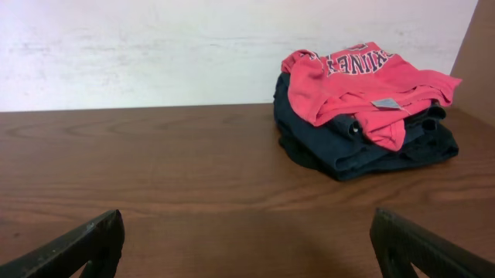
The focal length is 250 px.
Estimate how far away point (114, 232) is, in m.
0.089
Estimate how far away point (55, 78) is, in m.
0.567
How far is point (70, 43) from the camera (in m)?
0.532
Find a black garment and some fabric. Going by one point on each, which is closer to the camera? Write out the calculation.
Black garment: pixel (330, 149), depth ≈ 34.7 cm
Fabric: pixel (353, 78), depth ≈ 43.2 cm
Depths: 34.7 < 43.2
Closer to the camera: black garment
